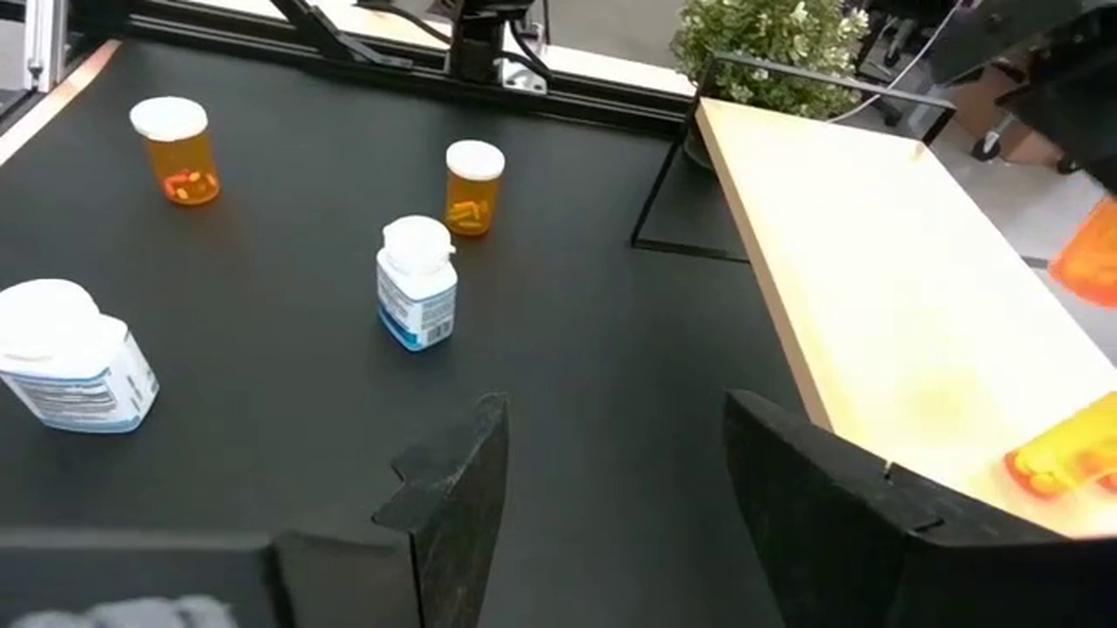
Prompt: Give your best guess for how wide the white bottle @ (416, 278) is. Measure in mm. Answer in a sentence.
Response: The white bottle @ (416, 278) is approximately 52 mm in width.

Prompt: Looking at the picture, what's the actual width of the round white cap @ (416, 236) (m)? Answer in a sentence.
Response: From the image, the width of the round white cap @ (416, 236) is estimated at 0.04 m.

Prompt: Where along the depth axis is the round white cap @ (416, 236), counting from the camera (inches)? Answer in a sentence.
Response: From where the picture was taken, the round white cap @ (416, 236) is about 14 in away.

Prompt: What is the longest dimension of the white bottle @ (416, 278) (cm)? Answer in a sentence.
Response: Physically, the white bottle @ (416, 278) is about 9 cm in length.

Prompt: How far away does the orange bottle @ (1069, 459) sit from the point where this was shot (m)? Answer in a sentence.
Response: The z-distance from the camera to the orange bottle @ (1069, 459) is 0.23 m.

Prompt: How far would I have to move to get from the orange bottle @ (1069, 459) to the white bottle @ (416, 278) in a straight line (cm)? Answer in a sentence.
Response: As the crow flies, the orange bottle @ (1069, 459) to the white bottle @ (416, 278) is 33 cm.

